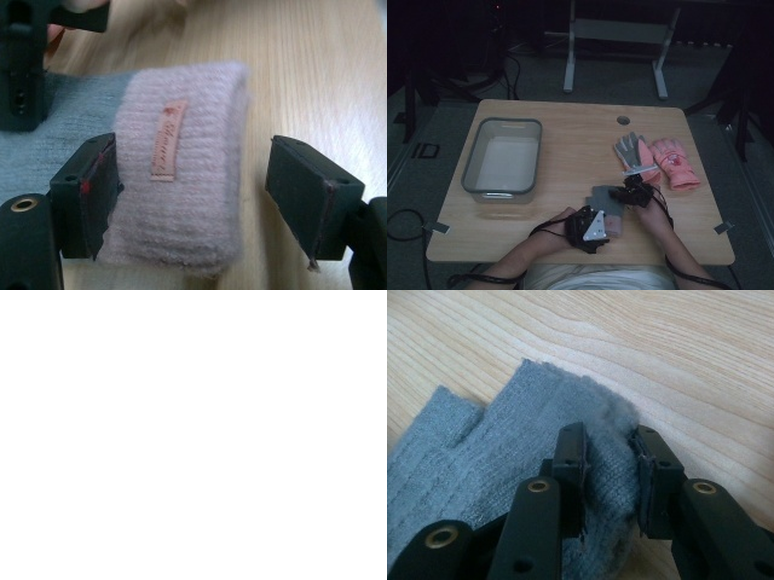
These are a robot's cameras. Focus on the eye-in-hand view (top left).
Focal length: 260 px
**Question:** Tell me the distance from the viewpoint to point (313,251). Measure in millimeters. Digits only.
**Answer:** 72

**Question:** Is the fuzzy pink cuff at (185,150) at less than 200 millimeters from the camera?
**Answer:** yes

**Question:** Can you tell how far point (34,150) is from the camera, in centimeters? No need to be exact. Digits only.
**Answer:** 13

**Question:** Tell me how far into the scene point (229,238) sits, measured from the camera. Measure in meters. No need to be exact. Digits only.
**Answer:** 0.09

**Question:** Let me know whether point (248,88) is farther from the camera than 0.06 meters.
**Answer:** yes

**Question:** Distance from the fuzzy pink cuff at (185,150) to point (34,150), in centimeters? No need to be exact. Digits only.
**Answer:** 9

